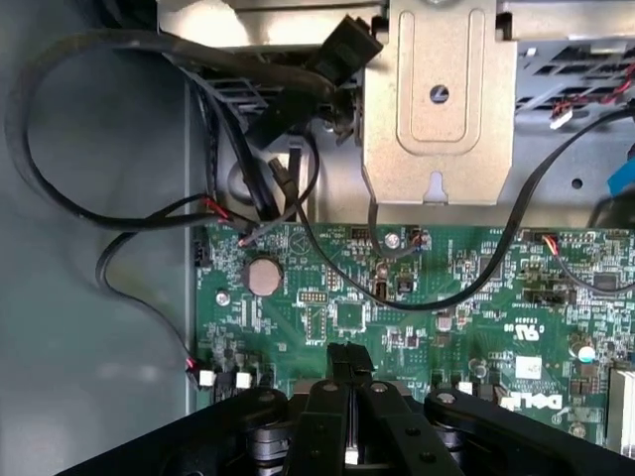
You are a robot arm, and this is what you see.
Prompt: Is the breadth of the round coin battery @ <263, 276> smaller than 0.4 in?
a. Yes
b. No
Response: b

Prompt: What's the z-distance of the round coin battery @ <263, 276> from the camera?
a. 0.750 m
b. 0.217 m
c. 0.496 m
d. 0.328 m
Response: b

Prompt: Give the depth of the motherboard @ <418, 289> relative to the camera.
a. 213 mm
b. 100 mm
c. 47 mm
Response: a

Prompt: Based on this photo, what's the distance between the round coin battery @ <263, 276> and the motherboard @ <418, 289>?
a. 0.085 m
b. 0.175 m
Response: a

